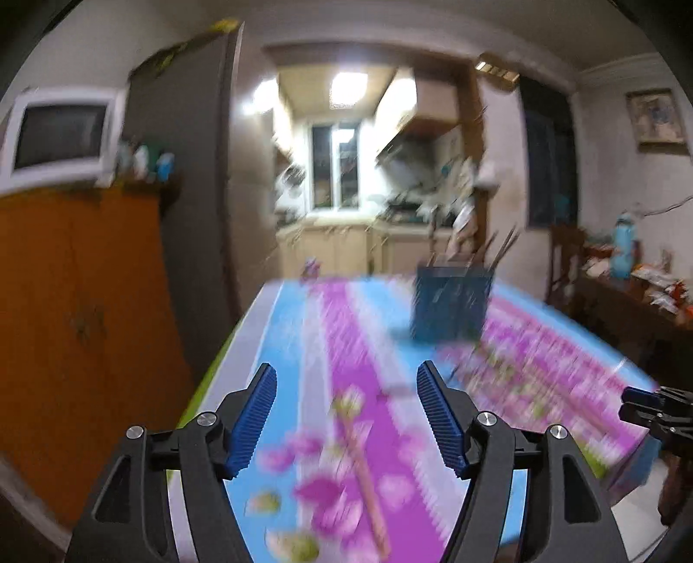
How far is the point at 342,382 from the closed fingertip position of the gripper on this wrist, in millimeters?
252

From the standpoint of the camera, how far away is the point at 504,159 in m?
1.404

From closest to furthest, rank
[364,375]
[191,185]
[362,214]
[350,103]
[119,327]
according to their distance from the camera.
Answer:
[364,375]
[119,327]
[191,185]
[350,103]
[362,214]

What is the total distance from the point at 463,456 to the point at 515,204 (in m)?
1.964

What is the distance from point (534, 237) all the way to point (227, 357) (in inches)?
81.41

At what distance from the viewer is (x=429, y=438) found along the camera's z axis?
258 millimetres

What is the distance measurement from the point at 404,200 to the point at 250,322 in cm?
222.8

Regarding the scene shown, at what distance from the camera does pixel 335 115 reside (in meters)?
3.115

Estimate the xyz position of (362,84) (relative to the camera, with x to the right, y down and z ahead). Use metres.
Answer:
(0.177, -2.205, 2.145)

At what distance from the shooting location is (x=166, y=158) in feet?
2.198

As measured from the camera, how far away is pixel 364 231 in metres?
3.234

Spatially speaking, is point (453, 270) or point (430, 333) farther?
point (430, 333)

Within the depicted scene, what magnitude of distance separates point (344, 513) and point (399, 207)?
2.484m

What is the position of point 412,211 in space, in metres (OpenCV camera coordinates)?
(0.636, -0.796, 2.387)

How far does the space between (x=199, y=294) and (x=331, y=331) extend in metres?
0.677

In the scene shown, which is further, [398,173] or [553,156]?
[398,173]

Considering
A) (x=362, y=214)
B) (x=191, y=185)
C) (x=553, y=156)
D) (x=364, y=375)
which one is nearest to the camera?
(x=364, y=375)

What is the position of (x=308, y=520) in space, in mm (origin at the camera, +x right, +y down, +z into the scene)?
(-33, 195, 168)

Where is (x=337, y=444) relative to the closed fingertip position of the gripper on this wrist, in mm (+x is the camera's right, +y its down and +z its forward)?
(-9, 128, 129)

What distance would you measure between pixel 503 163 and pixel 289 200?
2780 mm

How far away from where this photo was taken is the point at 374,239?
2.653 metres

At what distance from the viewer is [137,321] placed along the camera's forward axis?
632 mm

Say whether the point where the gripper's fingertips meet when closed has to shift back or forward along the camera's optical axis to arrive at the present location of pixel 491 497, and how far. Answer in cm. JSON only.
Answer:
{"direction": "back", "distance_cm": 9.0}

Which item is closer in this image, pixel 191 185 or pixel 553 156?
pixel 191 185

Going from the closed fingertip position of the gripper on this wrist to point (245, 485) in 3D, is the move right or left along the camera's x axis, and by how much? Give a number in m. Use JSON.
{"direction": "left", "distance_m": 0.098}

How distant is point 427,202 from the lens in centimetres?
248.5

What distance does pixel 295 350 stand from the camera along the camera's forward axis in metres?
0.452
